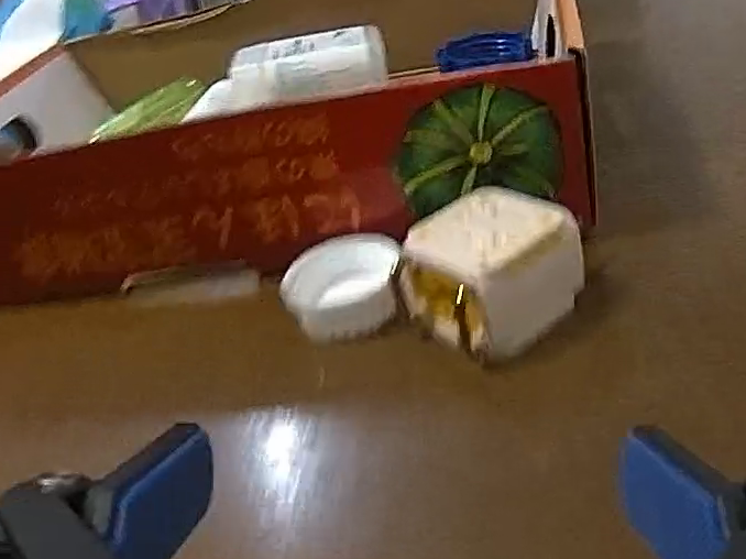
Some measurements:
Q1. Is the cream cube-shaped charger most distant from the left or right edge of the photo?
1) left
2) right
A1. 1

Q2. Which way in the image would the cream cube-shaped charger need to slide to cover the white screw cap seen at column 342, row 288, right or left?
1) left
2) right
A2. 1

